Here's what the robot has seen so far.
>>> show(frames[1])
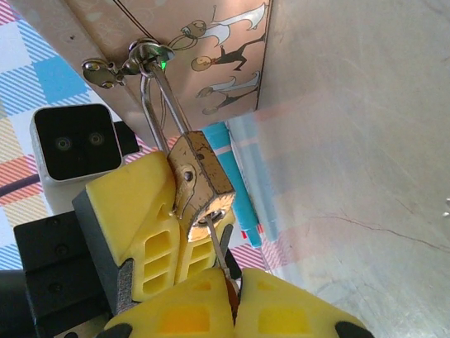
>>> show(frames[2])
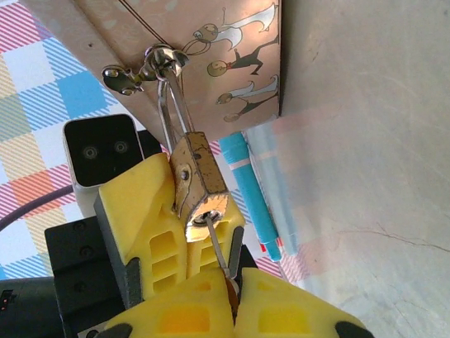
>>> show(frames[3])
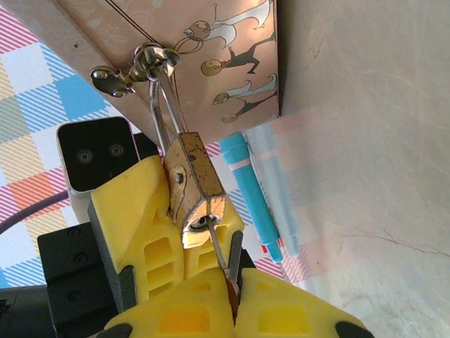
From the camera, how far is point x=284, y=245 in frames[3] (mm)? 502
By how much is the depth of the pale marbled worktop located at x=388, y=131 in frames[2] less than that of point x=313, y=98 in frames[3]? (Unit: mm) 52
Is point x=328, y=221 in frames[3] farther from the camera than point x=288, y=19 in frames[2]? Yes.
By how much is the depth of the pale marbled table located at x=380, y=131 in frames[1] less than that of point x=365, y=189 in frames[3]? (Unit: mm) 47
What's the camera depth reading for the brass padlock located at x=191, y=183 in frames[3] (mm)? 102
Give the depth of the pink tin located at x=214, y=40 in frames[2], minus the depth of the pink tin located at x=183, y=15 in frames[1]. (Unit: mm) 20
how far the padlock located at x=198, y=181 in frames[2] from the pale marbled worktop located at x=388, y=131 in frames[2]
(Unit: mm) 63
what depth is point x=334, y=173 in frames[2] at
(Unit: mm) 167
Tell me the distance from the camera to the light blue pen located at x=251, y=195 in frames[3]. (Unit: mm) 522
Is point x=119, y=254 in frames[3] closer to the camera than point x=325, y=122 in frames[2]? Yes.
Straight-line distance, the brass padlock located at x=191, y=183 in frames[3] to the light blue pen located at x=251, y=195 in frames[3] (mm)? 425
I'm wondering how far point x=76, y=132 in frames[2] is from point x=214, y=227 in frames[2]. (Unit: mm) 118
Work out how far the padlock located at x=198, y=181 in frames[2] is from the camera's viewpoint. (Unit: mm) 106
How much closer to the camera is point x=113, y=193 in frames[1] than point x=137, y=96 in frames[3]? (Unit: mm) 36
